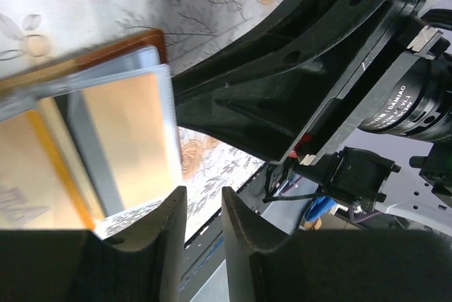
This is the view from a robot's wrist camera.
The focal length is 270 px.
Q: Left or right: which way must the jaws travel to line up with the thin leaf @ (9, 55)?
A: left
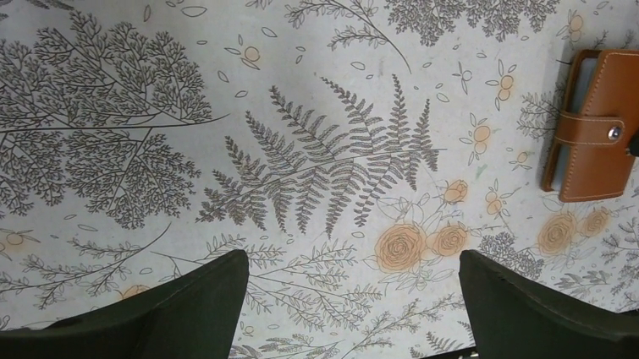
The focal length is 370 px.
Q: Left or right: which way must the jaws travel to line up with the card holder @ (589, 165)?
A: right
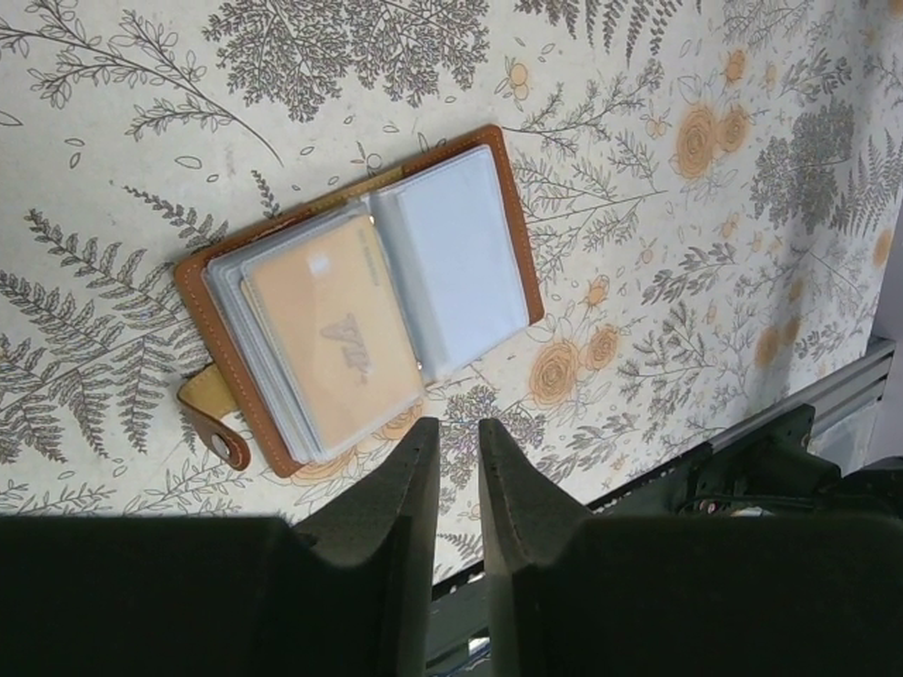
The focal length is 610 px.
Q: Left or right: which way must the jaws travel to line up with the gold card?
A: left
